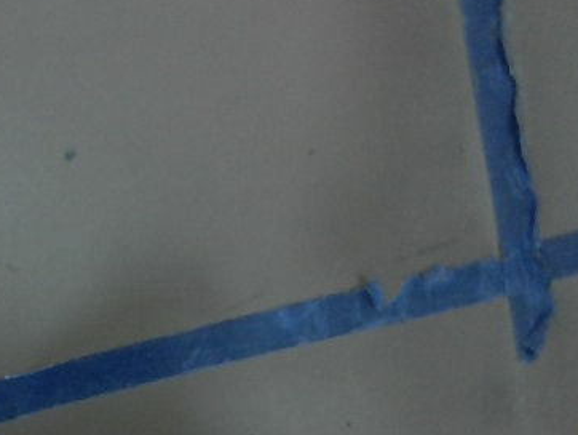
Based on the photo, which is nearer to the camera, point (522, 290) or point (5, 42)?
point (5, 42)

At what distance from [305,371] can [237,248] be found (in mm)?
33

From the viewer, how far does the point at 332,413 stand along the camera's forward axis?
17.4 cm

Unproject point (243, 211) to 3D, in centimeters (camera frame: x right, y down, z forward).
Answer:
(-1.0, -0.1, 16.5)

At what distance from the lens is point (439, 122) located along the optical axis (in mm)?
168

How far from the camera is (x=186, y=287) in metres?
0.165

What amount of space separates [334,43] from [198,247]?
0.052m

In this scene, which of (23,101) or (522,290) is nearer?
(23,101)

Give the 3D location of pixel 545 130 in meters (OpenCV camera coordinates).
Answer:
(0.056, -0.019, 0.171)

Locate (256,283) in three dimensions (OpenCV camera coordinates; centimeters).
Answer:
(-0.7, 1.5, 16.7)

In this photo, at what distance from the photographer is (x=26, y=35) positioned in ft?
0.503

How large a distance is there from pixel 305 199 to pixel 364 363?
0.041m

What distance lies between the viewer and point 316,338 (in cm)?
17.1

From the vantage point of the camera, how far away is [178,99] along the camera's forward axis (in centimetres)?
15.9

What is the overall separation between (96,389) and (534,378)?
0.337 ft

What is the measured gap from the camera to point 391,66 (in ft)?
0.540

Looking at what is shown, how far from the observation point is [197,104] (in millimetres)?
160

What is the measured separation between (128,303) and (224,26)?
0.064 m

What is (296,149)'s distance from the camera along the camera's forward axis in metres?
0.164

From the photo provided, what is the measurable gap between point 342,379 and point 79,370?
0.061 meters
